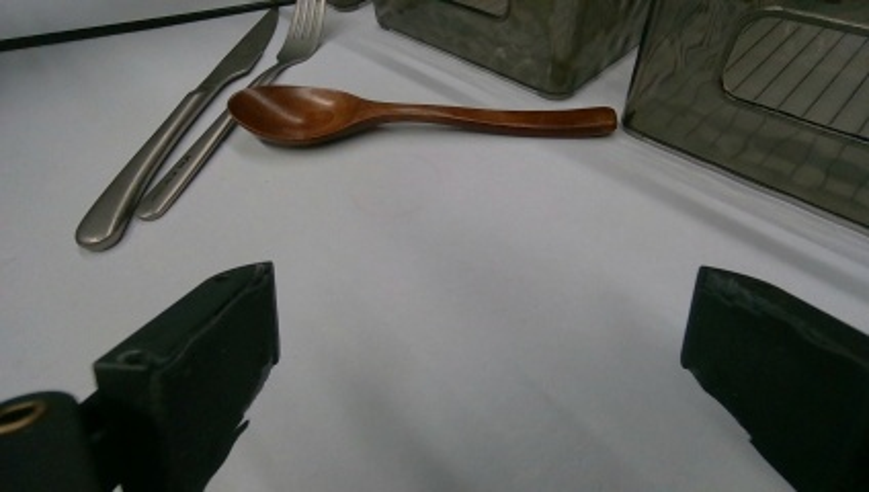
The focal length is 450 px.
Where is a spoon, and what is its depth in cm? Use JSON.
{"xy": [292, 115], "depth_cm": 20.9}
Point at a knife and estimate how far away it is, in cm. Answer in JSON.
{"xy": [101, 230], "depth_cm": 18.5}
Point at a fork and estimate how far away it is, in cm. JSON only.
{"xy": [177, 181], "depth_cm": 20.4}
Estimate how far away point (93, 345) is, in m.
0.155
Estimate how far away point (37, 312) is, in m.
0.166
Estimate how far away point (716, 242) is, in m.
0.157
